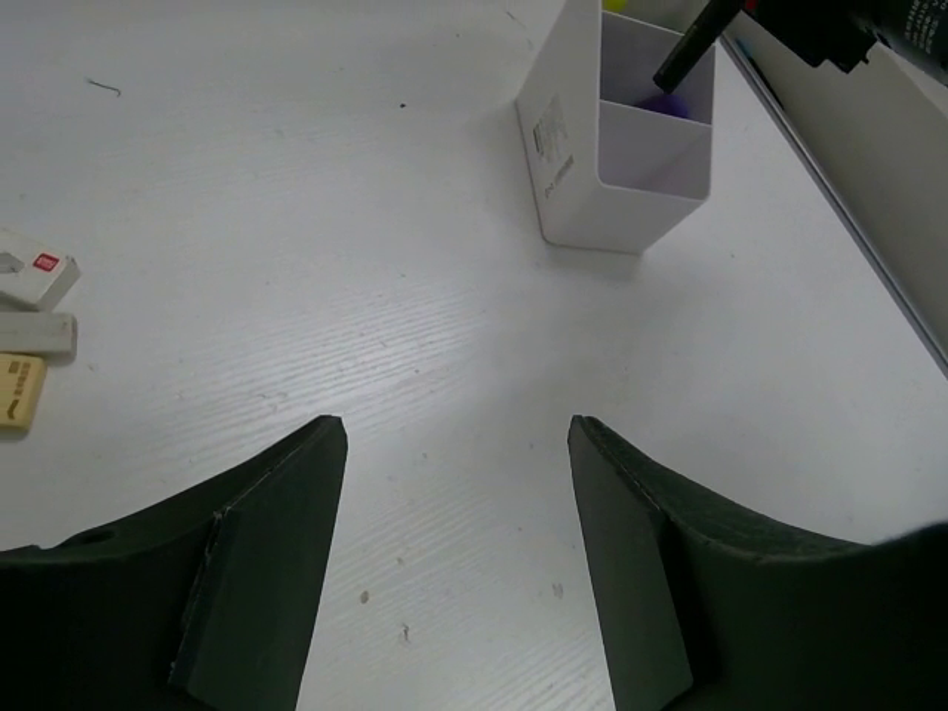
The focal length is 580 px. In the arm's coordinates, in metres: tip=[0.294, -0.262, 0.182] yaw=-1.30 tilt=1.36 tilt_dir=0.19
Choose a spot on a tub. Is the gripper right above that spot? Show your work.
Tub: at (615, 163)
Spot straight below the gripper: (344, 535)
Offset right in the picture ~ 0.155 m
Offset up in the picture ~ 0.253 m
Picture right, in the arm's axes = (cos(yaw), sin(yaw)) = (cos(-1.30), sin(-1.30)) = (0.267, -0.964)
Picture up, in the arm's axes = (-sin(yaw), cos(yaw)) = (0.964, 0.267)
Move = offset right * picture right + offset up * picture up = 0.155 * (0.267, -0.964) + 0.253 * (0.964, 0.267) = (0.285, -0.082) m
Goal = tip + move = (0.294, -0.262) + (0.285, -0.082) = (0.579, -0.344) m
Length of the move = sqrt(0.285**2 + (-0.082)**2) = 0.297 m
Lined up (within 0.02 m)? 0.297 >= 0.02, so no
